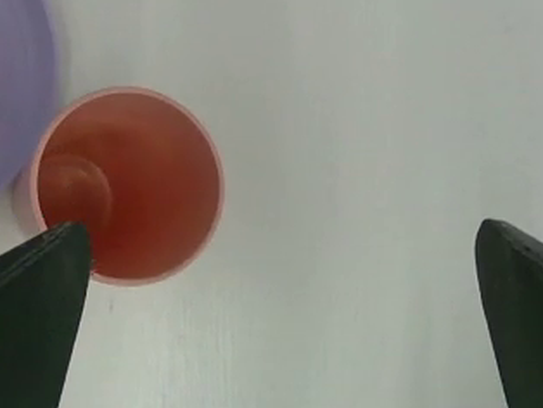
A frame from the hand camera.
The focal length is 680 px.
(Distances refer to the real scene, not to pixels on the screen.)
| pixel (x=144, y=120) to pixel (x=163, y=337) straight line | 15.7 centimeters. |
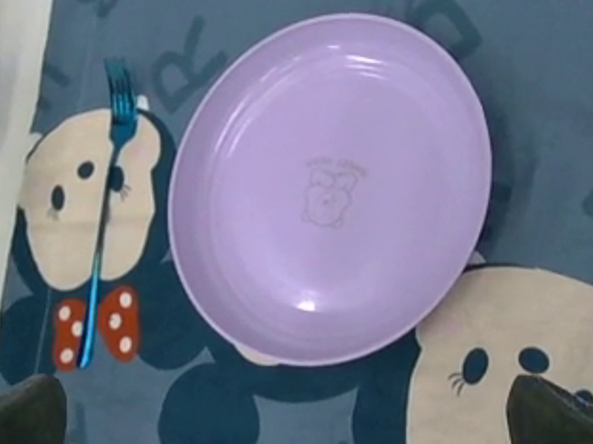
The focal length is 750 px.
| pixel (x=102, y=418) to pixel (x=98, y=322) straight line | 6.5 centimeters. |
